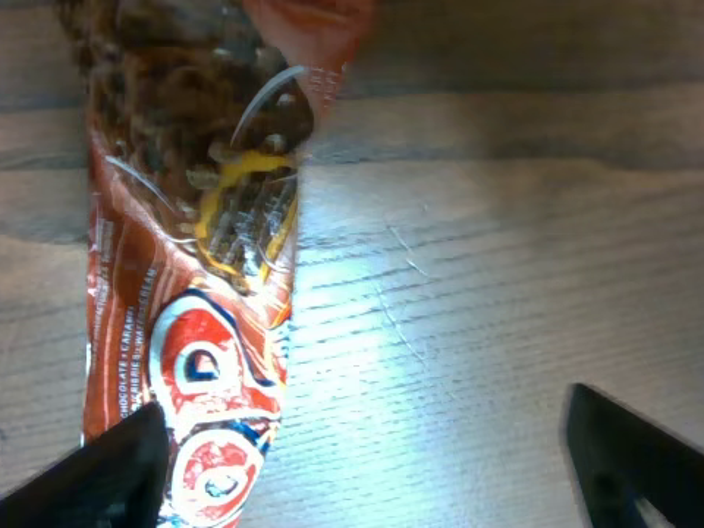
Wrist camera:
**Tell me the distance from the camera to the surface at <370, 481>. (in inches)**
Maybe 6.2 in.

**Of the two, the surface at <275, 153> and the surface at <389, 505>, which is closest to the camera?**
The surface at <275, 153> is closest.

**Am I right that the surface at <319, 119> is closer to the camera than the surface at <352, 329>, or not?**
yes

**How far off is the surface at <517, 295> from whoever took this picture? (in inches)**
About 5.1 in from the camera.

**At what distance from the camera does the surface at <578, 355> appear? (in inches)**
I'd estimate 5.7 in.

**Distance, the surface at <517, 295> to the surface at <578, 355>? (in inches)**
Around 1.3 in, point to point.

